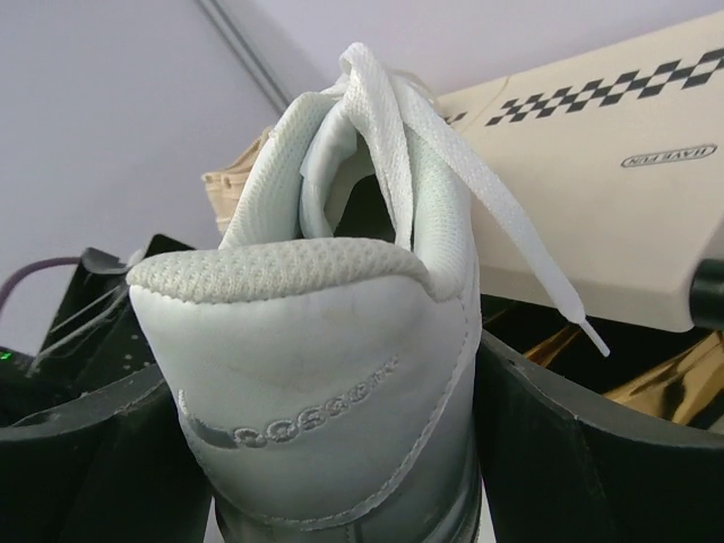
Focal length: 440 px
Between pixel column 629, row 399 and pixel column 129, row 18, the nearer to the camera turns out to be pixel column 629, row 399.
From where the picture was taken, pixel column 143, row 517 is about eight centimetres away.
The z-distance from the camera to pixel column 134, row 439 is eight centimetres.
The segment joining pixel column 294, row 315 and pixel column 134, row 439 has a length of four centimetres.
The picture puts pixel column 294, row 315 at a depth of seven centimetres.
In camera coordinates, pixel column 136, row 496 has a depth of eight centimetres.
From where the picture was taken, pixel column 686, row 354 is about twenty-six centimetres away.
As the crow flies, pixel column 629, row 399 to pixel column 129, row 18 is seventy-seven centimetres.
